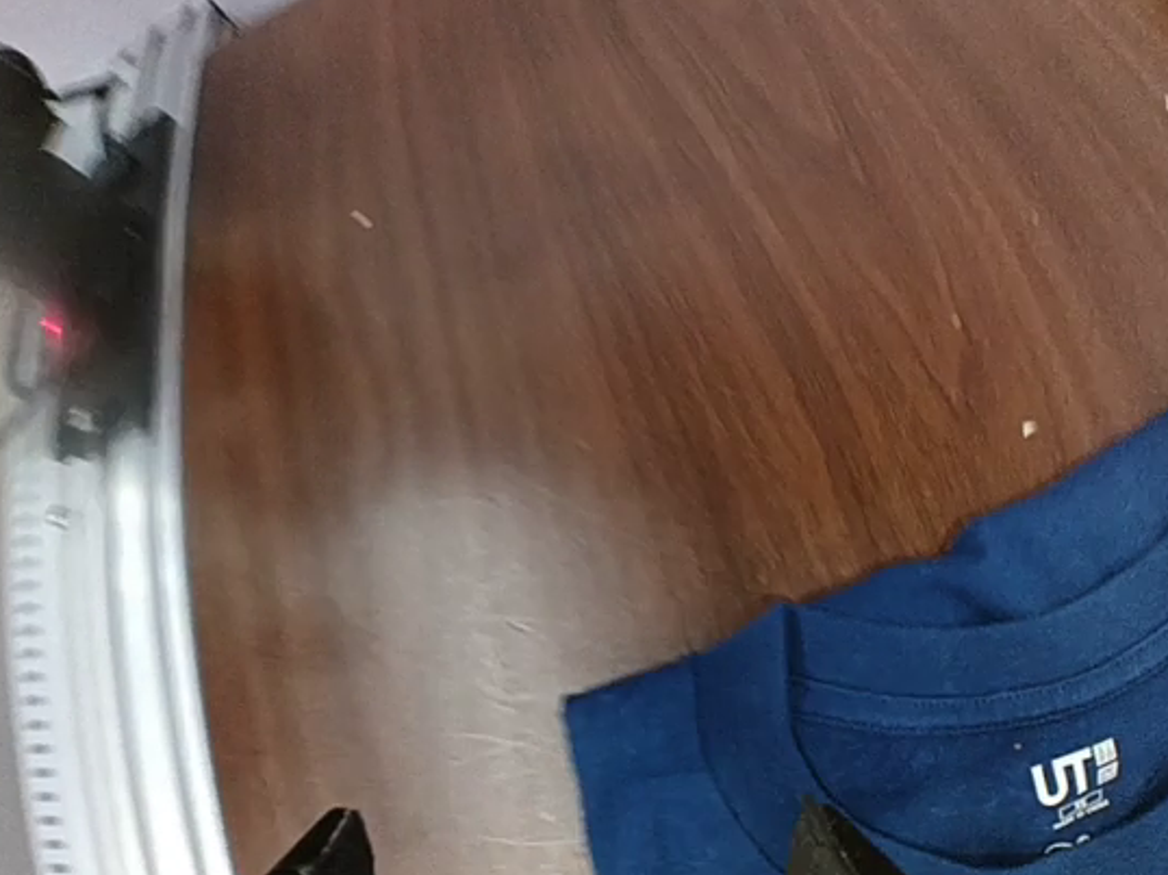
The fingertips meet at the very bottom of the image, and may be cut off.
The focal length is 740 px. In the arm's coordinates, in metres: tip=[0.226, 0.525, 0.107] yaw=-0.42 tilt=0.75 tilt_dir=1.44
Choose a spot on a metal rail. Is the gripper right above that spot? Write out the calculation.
Metal rail: pixel (92, 661)
Spot straight below the gripper: (670, 775)
Gap right in the picture ≈ -0.223 m
Gap up in the picture ≈ 0.023 m
Picture right, in the arm's axes = (cos(yaw), sin(yaw)) = (cos(-0.42), sin(-0.42)) = (0.913, -0.408)
Picture up, in the arm's axes = (-sin(yaw), cos(yaw)) = (0.408, 0.913)
Move = gap right · picture right + gap up · picture up = -0.223 · (0.913, -0.408) + 0.023 · (0.408, 0.913) = (-0.194, 0.112) m
Goal = tip + move = (0.226, 0.525) + (-0.194, 0.112) = (0.032, 0.637) m
Distance to move = √((-0.194)² + 0.112²) = 0.224 m
Lined up (within 0.02 m)? 0.224 ≥ 0.02, so no
